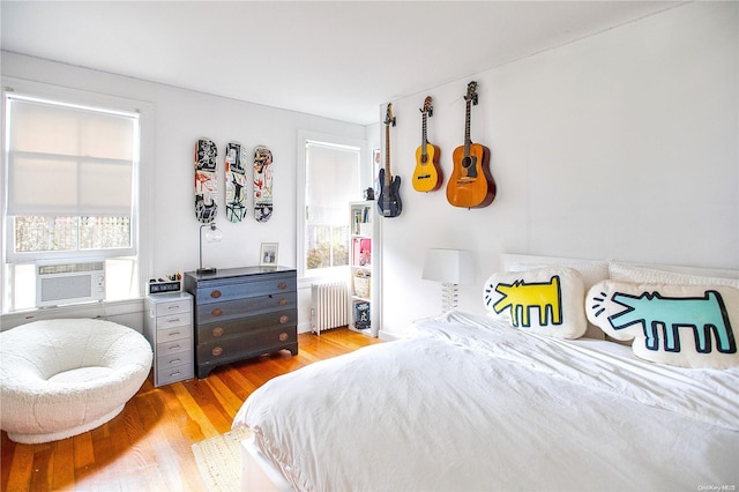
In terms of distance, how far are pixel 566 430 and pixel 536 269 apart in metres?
1.23

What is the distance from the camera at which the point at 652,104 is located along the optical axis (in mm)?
2141

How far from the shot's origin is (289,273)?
3504 millimetres

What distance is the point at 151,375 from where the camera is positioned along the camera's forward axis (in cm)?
299

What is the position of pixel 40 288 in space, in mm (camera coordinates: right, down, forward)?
(-2430, 312, 2672)

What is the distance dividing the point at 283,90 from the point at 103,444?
118 inches

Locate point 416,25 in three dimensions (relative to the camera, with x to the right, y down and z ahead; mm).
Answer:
(292, -1372, 2254)

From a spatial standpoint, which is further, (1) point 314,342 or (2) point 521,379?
(1) point 314,342

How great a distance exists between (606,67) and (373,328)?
3.04 meters

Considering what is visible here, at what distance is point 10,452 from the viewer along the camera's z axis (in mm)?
1984

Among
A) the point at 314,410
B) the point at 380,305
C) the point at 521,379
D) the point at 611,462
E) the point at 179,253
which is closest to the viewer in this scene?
the point at 611,462

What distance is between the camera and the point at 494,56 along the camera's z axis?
2.68 m

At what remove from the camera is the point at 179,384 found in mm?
2887

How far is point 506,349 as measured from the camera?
1.79 meters

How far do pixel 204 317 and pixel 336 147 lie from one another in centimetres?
250

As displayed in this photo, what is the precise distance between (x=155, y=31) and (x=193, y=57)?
36cm

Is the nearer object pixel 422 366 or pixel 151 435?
pixel 422 366

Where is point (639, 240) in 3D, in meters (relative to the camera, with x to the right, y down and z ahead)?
(1.65, -0.03, 2.21)

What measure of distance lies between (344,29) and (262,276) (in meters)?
2.12

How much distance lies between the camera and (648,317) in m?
1.68

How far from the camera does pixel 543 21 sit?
2.22 m

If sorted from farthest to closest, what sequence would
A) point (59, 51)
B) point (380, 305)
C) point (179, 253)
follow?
point (380, 305), point (179, 253), point (59, 51)

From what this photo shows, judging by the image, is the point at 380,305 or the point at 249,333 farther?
the point at 380,305
